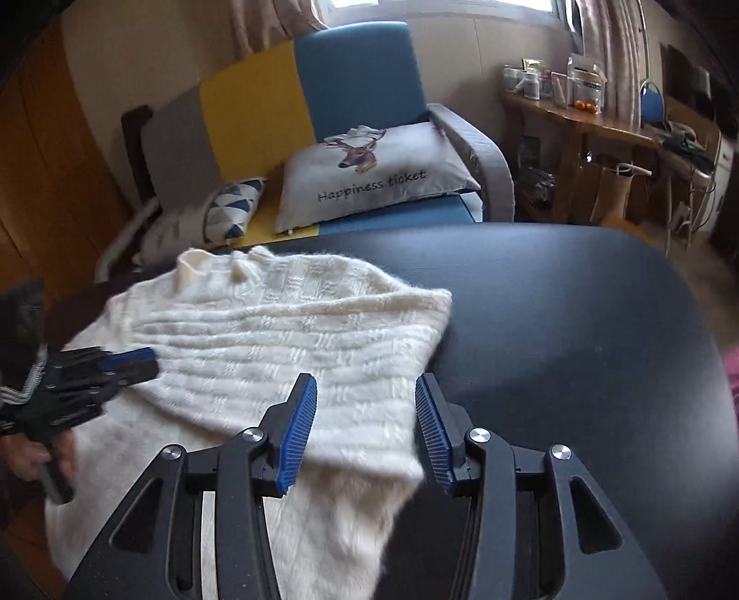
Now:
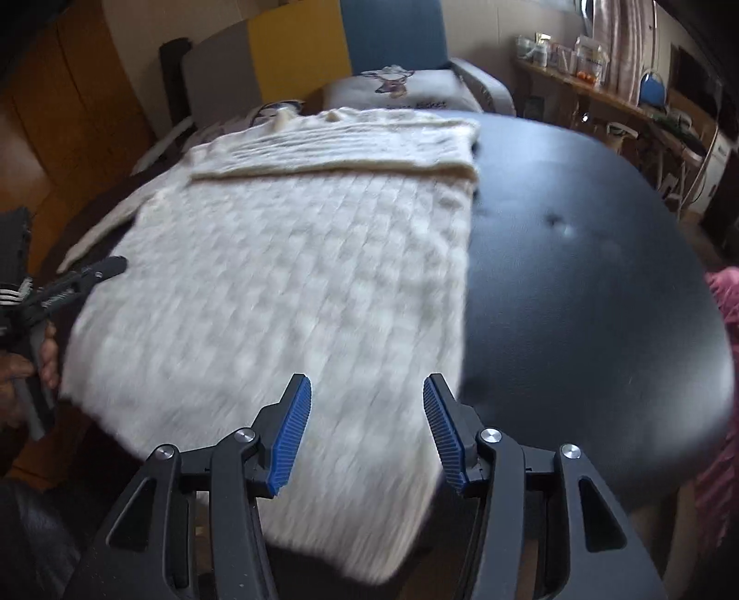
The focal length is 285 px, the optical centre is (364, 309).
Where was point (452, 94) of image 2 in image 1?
[432, 158]
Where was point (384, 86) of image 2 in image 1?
[348, 157]
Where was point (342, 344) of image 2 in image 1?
out of view
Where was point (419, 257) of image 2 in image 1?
out of view
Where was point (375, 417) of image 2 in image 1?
out of view
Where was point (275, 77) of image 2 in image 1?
[233, 151]
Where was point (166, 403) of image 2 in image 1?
out of view
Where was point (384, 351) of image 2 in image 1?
out of view
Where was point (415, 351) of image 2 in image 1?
out of view
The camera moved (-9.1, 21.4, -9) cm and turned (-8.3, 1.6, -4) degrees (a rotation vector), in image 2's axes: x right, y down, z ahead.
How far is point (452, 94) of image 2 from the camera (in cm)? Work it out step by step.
In image 1: (432, 158)
Lens distortion: too large to triangulate
Depth ~ 66.9 cm
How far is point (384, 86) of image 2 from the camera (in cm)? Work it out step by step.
In image 1: (348, 157)
Lens distortion: too large to triangulate
Depth ~ 70.1 cm
